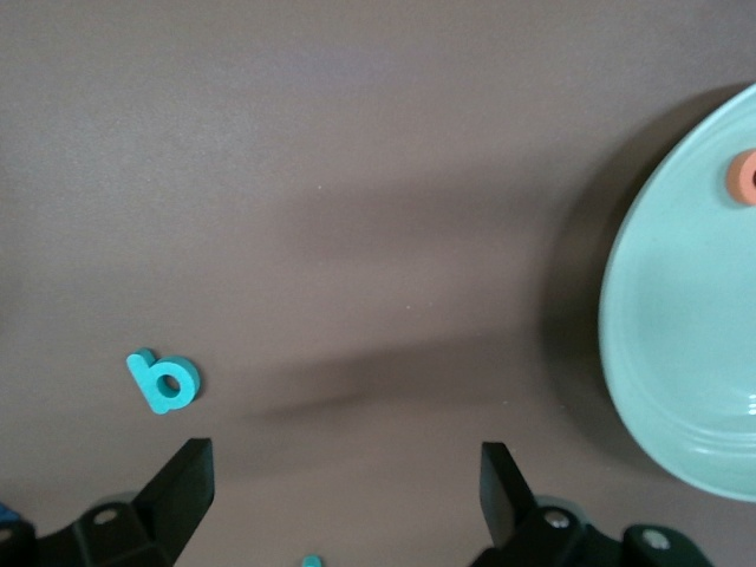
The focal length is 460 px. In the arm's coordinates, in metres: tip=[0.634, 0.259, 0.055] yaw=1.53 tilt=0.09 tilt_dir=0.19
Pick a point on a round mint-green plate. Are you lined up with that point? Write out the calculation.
Round mint-green plate: pixel (678, 292)
Going straight down, the gripper lands at: (354, 384)
Gap right in the picture ≈ 0.149 m
Gap up in the picture ≈ 0.044 m
Picture right, in the arm's axes = (cos(yaw), sin(yaw)) = (cos(1.53), sin(1.53)) = (0.041, 0.999)
Picture up, in the arm's axes = (-sin(yaw), cos(yaw)) = (-0.999, 0.041)
Move = gap right · picture right + gap up · picture up = 0.149 · (0.041, 0.999) + 0.044 · (-0.999, 0.041) = (-0.038, 0.151) m
Target = tip + move = (0.634, 0.259) + (-0.038, 0.151) = (0.596, 0.410) m
Length of the move = √((-0.038)² + 0.151²) = 0.156 m
Lined up (within 0.02 m)? 0.156 ≥ 0.02, so no
